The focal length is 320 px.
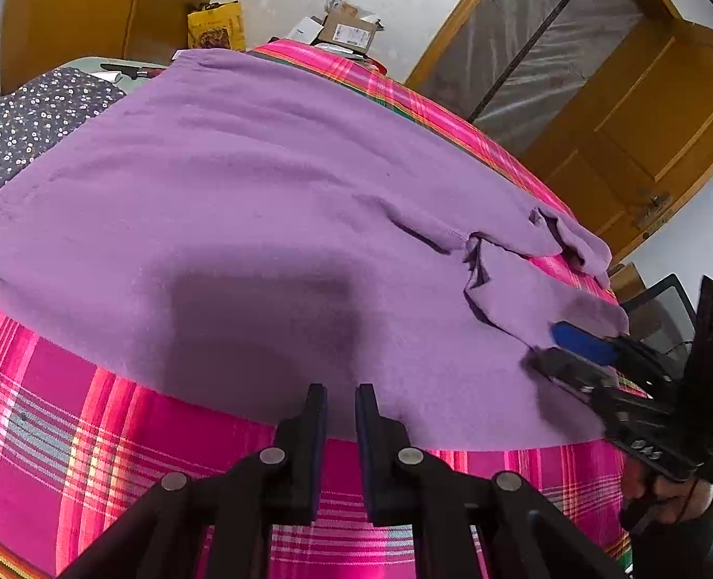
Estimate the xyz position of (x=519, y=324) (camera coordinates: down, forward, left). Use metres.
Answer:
(0.025, 0.221, -0.125)

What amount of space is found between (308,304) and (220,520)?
113mm

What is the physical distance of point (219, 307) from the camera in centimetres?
13.3

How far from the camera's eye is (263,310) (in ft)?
0.467

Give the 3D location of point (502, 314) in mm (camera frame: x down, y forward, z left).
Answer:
(17, 214, -105)

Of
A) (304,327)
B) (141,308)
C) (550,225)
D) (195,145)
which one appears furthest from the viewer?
(550,225)

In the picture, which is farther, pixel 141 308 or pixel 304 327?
pixel 304 327

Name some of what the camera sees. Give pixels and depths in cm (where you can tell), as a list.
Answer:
- wooden door (658, 116)
- purple garment (251, 193): 17.3 cm
- pink plaid blanket (58, 412)
- folded dark floral garment (26, 125)
- yellow bag (217, 27)
- chair (664, 308)

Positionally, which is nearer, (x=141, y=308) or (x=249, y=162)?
(x=141, y=308)

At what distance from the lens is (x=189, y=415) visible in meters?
0.105

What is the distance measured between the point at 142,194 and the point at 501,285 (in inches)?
9.67

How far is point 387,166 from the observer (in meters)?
0.274

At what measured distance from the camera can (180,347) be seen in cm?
11.5

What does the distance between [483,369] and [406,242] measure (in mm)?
97

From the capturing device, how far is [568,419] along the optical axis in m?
0.208

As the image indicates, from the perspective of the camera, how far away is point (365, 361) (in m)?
0.152

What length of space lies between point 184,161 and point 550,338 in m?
0.294

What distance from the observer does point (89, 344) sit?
0.095 m
